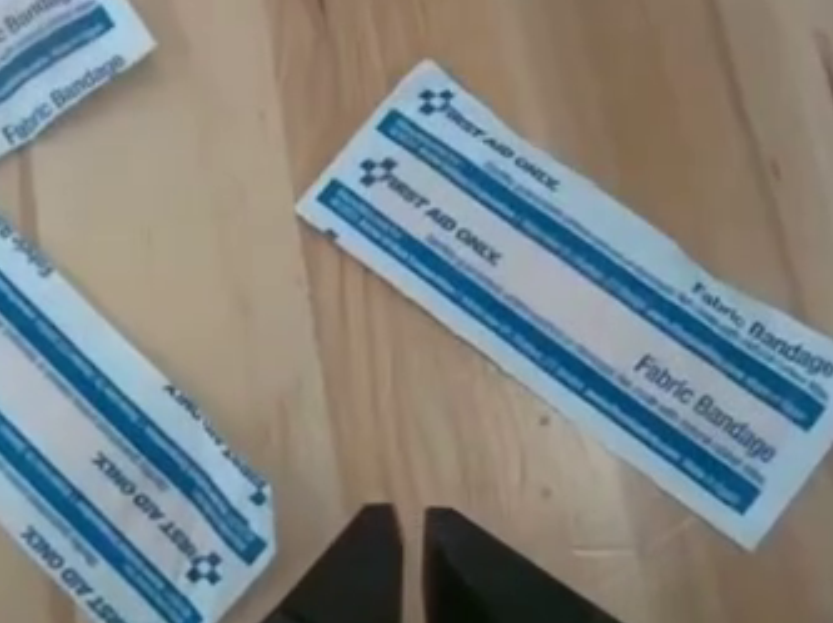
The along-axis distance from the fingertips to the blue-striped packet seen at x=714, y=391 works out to 1.1 in.
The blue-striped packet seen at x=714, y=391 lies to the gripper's right.
